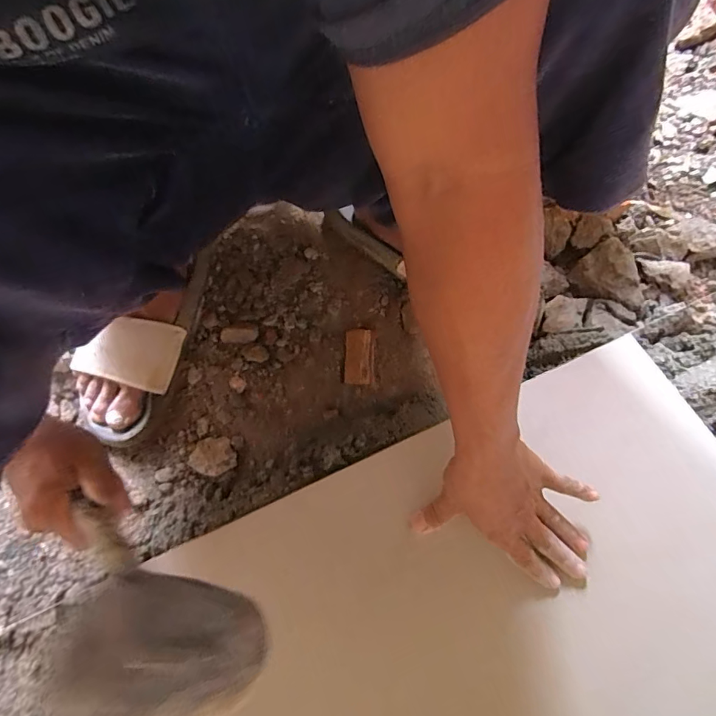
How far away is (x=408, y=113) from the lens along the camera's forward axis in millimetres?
183

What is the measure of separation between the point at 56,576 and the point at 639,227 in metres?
0.794

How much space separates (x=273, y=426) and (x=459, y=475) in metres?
0.229

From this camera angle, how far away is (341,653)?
0.468m

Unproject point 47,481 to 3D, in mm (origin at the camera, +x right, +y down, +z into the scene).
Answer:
(-223, 89, 317)

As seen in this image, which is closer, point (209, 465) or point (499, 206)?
point (499, 206)

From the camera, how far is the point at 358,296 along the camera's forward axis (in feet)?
1.784

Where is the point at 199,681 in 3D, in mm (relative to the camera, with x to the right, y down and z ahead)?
(-67, 137, 186)

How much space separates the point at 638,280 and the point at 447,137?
0.476 meters

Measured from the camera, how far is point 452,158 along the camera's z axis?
0.639 feet

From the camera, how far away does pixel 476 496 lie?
13.31 inches

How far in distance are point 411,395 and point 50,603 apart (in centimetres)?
40.4

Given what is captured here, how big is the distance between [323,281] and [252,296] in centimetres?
8.9

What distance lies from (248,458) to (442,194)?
35.8 cm

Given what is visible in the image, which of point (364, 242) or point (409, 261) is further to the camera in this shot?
point (364, 242)

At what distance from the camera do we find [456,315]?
0.802 feet

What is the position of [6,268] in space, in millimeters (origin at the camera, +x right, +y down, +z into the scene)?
(-155, -40, 195)

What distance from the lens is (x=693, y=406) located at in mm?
458

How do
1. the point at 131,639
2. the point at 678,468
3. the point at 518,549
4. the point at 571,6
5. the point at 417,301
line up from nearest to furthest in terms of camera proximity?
the point at 131,639 < the point at 571,6 < the point at 417,301 < the point at 518,549 < the point at 678,468

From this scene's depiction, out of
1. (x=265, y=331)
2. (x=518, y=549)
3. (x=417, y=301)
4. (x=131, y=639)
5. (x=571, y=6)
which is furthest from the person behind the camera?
(x=265, y=331)

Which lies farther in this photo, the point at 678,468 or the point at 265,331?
the point at 265,331

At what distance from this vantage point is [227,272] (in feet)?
1.855

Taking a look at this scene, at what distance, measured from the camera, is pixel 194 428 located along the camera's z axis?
1.623ft
